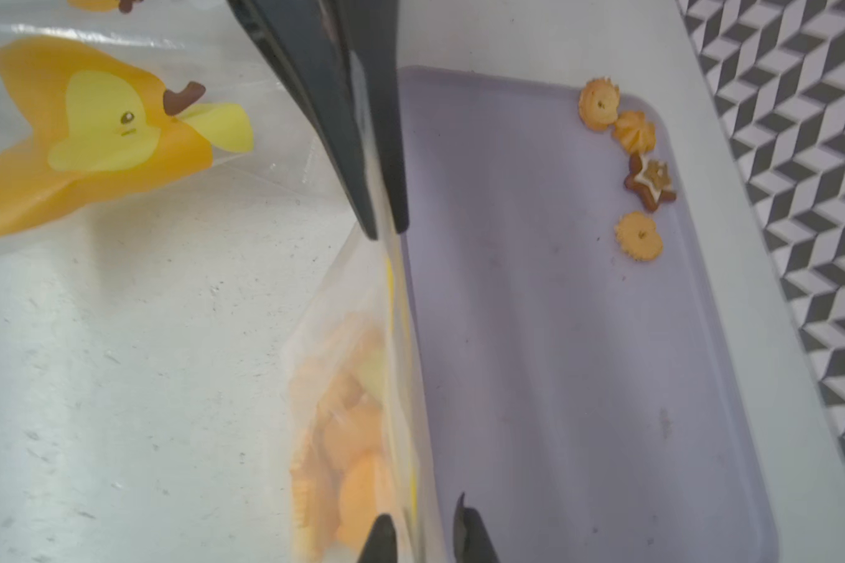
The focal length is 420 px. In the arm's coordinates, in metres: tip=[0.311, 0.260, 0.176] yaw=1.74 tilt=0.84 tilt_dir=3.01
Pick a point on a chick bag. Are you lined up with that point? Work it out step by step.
Chick bag: pixel (359, 463)
Where the gripper would land if it went straight down: (298, 480)
Error right in the image ≈ 0.032 m
Error up in the image ≈ 0.009 m
Image right, in the arm's axes = (cos(yaw), sin(yaw)) = (cos(1.74), sin(1.74)) = (-0.168, 0.986)
Image up, in the arm's axes = (-sin(yaw), cos(yaw)) = (-0.986, -0.168)
Move = error right × image right + error up × image up = 0.032 × (-0.168, 0.986) + 0.009 × (-0.986, -0.168) = (-0.014, 0.030) m
Goal = tip + move = (0.311, 0.260) + (-0.014, 0.030) = (0.297, 0.290) m
Length of the move = √((-0.014)² + 0.030²) = 0.033 m
Lined up (within 0.02 m)? 0.033 ≥ 0.02, so no
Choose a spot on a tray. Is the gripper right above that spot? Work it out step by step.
Tray: pixel (591, 440)
Where the gripper would land if it went straight down: (298, 480)
Error right in the image ≈ 0.211 m
Error up in the image ≈ 0.024 m
Image right, in the arm's axes = (cos(yaw), sin(yaw)) = (cos(1.74), sin(1.74)) = (-0.168, 0.986)
Image up, in the arm's axes = (-sin(yaw), cos(yaw)) = (-0.986, -0.168)
Move = error right × image right + error up × image up = 0.211 × (-0.168, 0.986) + 0.024 × (-0.986, -0.168) = (-0.059, 0.204) m
Goal = tip + move = (0.311, 0.260) + (-0.059, 0.204) = (0.252, 0.464) m
Length of the move = √((-0.059)² + 0.204²) = 0.212 m
Lined up (within 0.02 m)? 0.212 ≥ 0.02, so no
